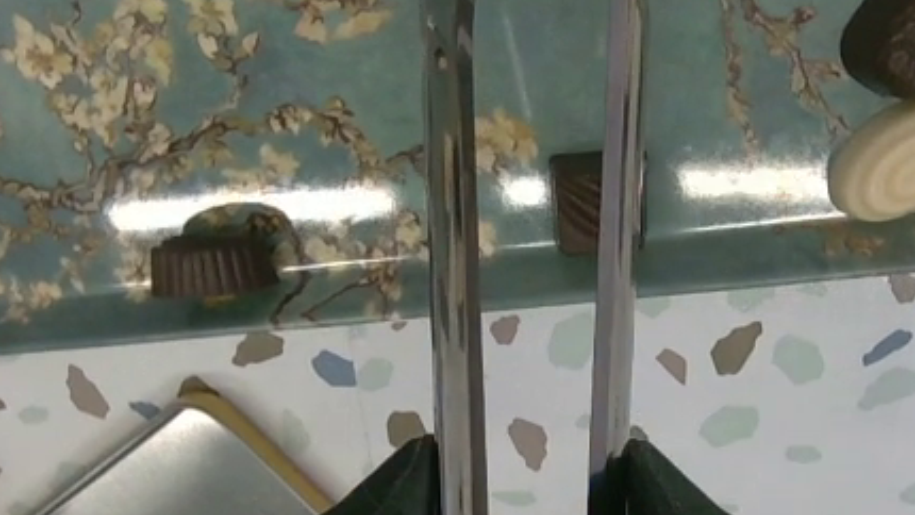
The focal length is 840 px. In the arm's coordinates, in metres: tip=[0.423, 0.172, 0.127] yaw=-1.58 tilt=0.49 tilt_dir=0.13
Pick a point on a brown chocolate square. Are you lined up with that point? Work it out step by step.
Brown chocolate square: pixel (575, 203)
Going straight down, the gripper lands at: (558, 298)
Gap right in the picture ≈ 0.005 m
Gap up in the picture ≈ 0.027 m
Picture right, in the arm's axes = (cos(yaw), sin(yaw)) = (cos(-1.58), sin(-1.58)) = (-0.009, -1.000)
Picture up, in the arm's axes = (-sin(yaw), cos(yaw)) = (1.000, -0.009)
Move = gap right × picture right + gap up × picture up = 0.005 × (-0.009, -1.000) + 0.027 × (1.000, -0.009) = (0.027, -0.005) m
New position = tip + move = (0.423, 0.172) + (0.027, -0.005) = (0.450, 0.167) m
Distance to move = √(0.027² + (-0.005)²) = 0.027 m
Lined up (within 0.02 m)? 0.027 ≥ 0.02, so no
